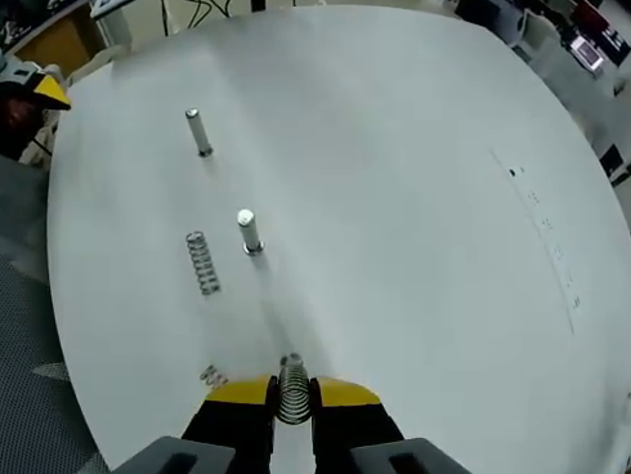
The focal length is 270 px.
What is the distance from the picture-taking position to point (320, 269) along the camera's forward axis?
225mm

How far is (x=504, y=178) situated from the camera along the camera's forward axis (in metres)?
0.303

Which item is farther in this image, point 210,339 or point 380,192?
point 380,192

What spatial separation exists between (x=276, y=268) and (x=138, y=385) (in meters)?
0.160

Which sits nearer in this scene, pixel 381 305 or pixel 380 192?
pixel 381 305

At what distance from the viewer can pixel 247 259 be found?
0.724 feet

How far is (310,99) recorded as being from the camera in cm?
29.9

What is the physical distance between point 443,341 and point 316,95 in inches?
11.83

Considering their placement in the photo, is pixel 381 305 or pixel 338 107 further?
pixel 338 107

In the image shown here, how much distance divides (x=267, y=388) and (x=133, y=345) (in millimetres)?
165

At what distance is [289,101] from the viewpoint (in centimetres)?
29.4

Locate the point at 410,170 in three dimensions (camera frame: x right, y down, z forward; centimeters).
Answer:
(10.2, -7.2, 27.7)

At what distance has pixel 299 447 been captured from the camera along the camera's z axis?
0.170 m

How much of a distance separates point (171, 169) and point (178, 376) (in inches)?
7.78

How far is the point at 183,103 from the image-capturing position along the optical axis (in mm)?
280

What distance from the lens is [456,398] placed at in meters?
0.197

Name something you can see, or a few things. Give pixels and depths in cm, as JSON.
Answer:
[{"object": "spring", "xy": [290, 389], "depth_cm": 10.8}]

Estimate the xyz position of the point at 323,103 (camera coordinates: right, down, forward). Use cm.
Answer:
(1.3, -15.9, 29.8)
